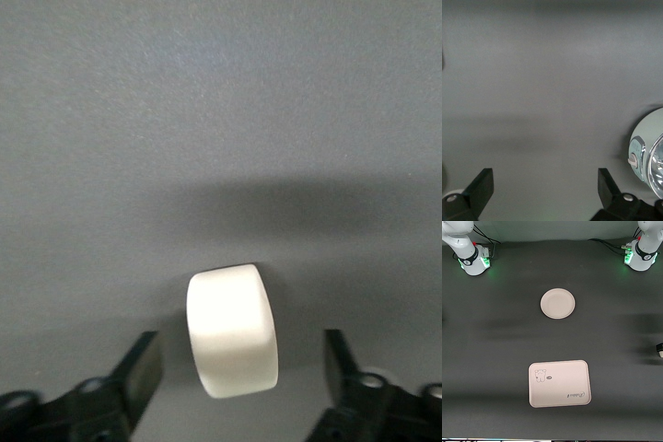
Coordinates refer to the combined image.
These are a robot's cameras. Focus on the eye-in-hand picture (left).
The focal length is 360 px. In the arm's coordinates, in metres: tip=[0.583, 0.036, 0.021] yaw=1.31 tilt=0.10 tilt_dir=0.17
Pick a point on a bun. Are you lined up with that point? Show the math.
Bun: pixel (233, 330)
Going straight down, the gripper lands at: (243, 359)
Error right in the image ≈ -0.004 m
Error up in the image ≈ 0.023 m
Image right, in the arm's axes = (cos(yaw), sin(yaw)) = (cos(1.31), sin(1.31)) = (0.258, 0.966)
Image up, in the arm's axes = (-sin(yaw), cos(yaw)) = (-0.966, 0.258)
Move = error right × image right + error up × image up = -0.004 × (0.258, 0.966) + 0.023 × (-0.966, 0.258) = (-0.023, 0.002) m
Target = tip + move = (0.583, 0.036) + (-0.023, 0.002) = (0.560, 0.038) m
Length of the move = √((-0.023)² + 0.002²) = 0.023 m
Lined up (within 0.02 m)? 0.023 ≥ 0.02, so no
